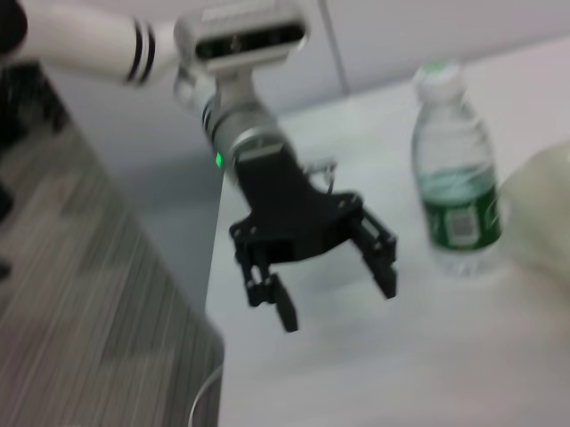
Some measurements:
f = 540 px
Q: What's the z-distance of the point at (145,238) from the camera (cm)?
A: ~204.7 centimeters
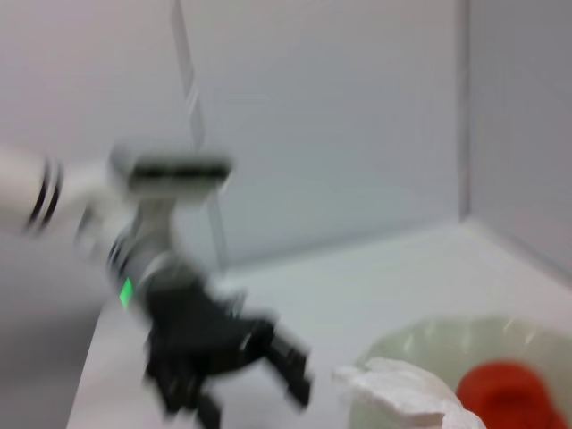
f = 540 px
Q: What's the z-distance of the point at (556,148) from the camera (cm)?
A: ~64.9 centimeters
